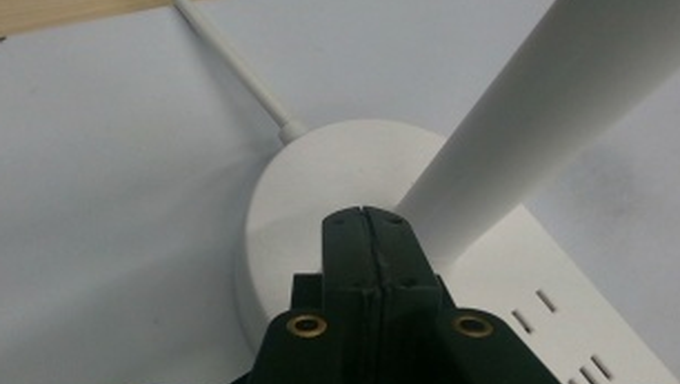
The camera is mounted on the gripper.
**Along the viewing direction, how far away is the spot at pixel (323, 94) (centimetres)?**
21.2

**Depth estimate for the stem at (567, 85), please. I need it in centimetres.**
8.0

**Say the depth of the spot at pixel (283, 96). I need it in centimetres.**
20.4

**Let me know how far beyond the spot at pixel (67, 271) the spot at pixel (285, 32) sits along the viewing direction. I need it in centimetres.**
8.3

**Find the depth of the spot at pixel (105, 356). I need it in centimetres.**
13.2

